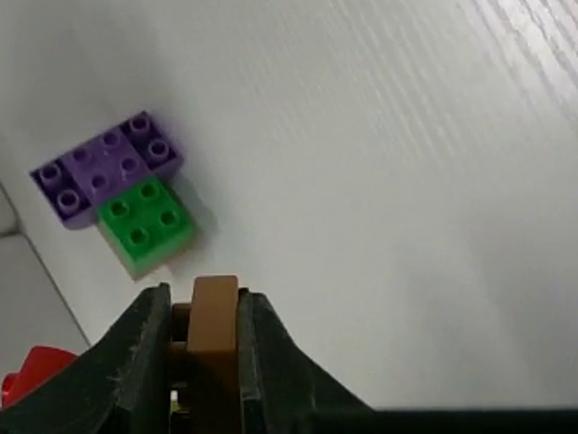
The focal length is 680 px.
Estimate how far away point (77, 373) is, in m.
0.099
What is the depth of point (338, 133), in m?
0.273
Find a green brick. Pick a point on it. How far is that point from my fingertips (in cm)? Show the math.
Where the fingertips would meet: pixel (207, 310), depth ≈ 14.9 cm
Green brick: pixel (148, 225), depth ≈ 30.4 cm
Forward = object depth − fingertip depth = 30.4 − 14.9 = 15.5 cm
Right of the fingertips ≈ -3.3 cm
Down from the fingertips ≈ -1.9 cm
Distance = √(forward² + right² + down²) = √(15.5² + (-3.3)² + (-1.9)²) = 16.0 cm
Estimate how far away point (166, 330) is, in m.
0.125
